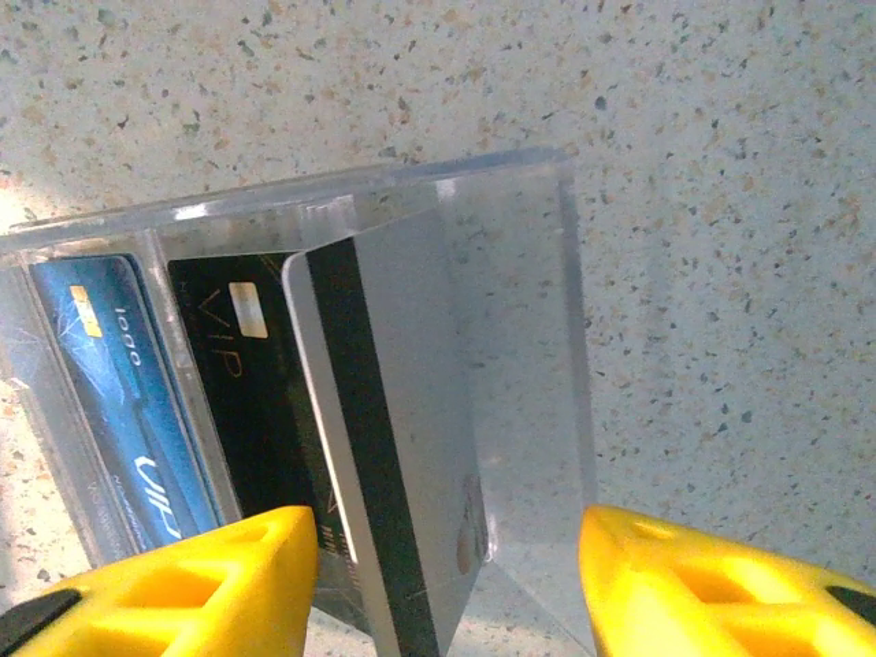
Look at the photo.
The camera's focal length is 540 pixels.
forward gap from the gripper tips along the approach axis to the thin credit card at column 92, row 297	28 millimetres
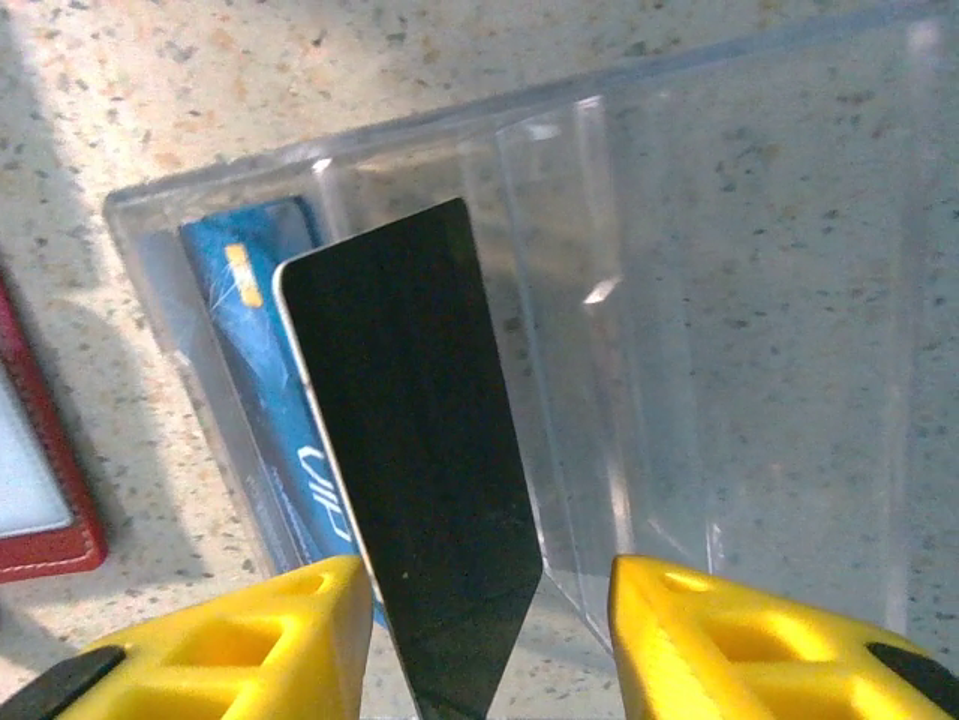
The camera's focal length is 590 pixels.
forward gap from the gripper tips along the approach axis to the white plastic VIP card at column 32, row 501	42 millimetres
